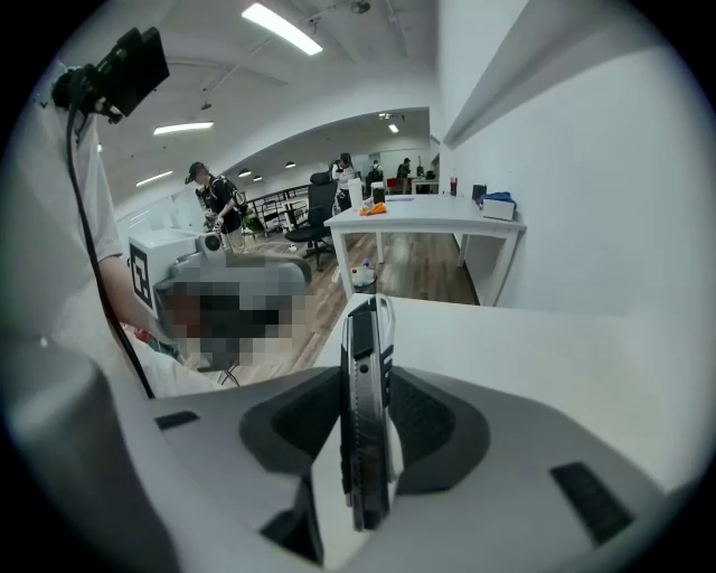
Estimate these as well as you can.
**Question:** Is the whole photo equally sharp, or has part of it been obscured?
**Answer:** A patch on the left side has been pixelated, so the detail there is hidden.

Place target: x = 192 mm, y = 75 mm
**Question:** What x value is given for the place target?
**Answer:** 192 mm

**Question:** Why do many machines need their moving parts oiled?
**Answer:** Oil reduces friction and wear between parts that rub against each other.

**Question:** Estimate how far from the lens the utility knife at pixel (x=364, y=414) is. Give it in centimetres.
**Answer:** 8.8 cm

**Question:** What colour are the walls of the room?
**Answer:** The walls are white.

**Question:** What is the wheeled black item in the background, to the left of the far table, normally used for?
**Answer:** Sitting on at a desk

